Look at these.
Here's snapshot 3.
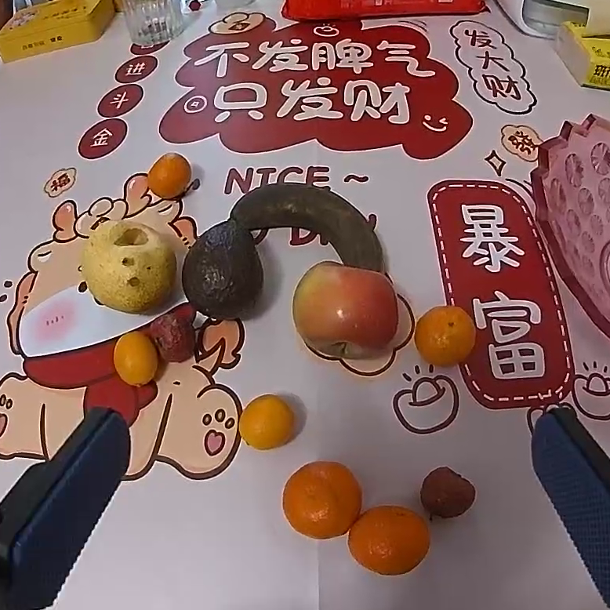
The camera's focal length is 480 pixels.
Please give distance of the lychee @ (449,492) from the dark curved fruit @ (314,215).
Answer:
22.0 cm
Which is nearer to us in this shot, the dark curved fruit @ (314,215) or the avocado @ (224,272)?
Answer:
the avocado
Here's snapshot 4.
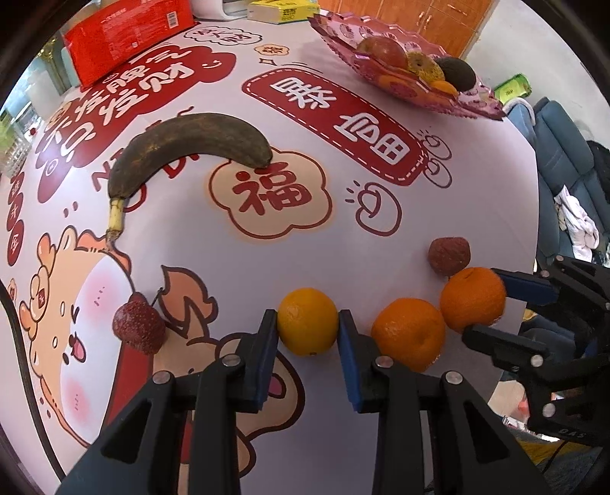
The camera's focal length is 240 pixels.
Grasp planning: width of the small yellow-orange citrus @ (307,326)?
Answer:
3.0 cm
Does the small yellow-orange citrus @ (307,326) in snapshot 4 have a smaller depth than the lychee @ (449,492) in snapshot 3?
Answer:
yes
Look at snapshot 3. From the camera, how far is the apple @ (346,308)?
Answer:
28.7 cm
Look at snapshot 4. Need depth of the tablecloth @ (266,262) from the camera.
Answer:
14.4 cm
